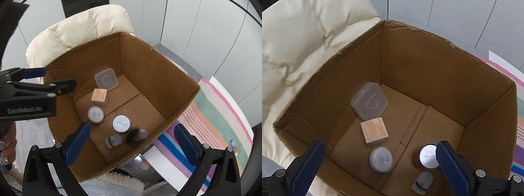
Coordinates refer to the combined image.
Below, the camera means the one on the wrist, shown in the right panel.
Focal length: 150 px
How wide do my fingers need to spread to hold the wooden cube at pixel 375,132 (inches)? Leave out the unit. 2.0
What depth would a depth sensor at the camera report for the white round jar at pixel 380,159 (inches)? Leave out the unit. 12.0
